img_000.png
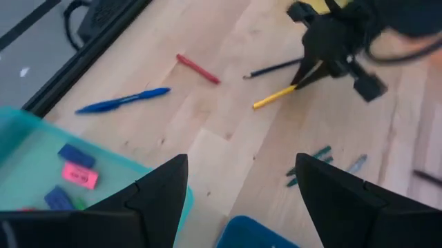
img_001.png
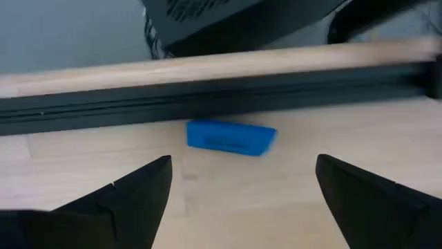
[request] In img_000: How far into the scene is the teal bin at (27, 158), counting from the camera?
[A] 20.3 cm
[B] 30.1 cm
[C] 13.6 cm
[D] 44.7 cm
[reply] [B] 30.1 cm
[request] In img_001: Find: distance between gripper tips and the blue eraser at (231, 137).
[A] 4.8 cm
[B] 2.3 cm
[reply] [B] 2.3 cm
